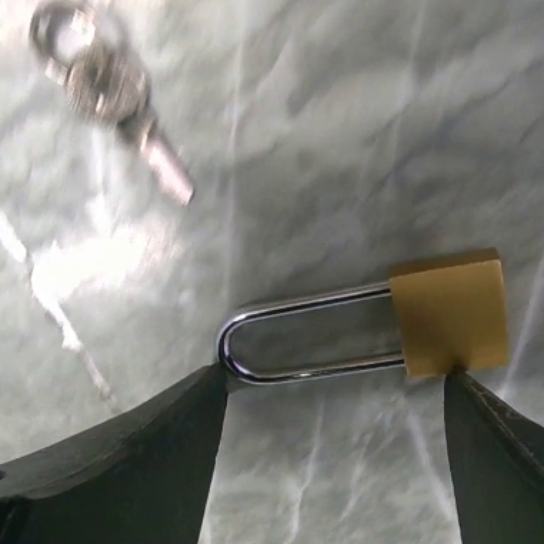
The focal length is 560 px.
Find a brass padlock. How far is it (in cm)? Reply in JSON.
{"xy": [449, 299], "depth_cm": 13.6}
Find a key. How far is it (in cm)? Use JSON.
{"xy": [106, 84], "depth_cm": 11.5}
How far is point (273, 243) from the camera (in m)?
0.134
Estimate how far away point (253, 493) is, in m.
0.175
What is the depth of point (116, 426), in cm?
9.9
